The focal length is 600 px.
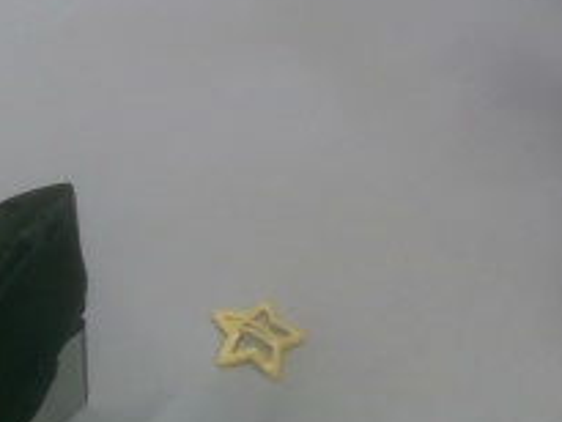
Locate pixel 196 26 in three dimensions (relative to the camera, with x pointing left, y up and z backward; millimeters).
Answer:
(52, 113, -356)

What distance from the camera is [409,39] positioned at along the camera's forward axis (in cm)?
38.8

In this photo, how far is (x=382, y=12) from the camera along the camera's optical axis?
1.364 feet

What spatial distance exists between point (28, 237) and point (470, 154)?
0.257m

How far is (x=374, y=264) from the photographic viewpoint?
0.754 ft

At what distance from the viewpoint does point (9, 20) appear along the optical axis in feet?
1.070

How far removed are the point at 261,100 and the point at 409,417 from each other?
177 millimetres

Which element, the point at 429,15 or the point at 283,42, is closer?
the point at 283,42

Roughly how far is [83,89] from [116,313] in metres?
0.139

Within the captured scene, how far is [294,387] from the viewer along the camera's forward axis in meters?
0.185

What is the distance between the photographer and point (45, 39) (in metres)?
0.317

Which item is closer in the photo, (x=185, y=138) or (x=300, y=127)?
(x=185, y=138)

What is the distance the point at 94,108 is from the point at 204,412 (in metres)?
0.162

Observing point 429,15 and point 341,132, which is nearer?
point 341,132

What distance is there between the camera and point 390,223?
0.249 m

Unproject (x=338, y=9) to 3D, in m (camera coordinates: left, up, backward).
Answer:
(-0.040, 0.140, -0.407)

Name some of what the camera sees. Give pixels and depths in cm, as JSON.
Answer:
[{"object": "star", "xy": [256, 338], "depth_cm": 19.6}]

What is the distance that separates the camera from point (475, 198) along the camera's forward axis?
27.1cm
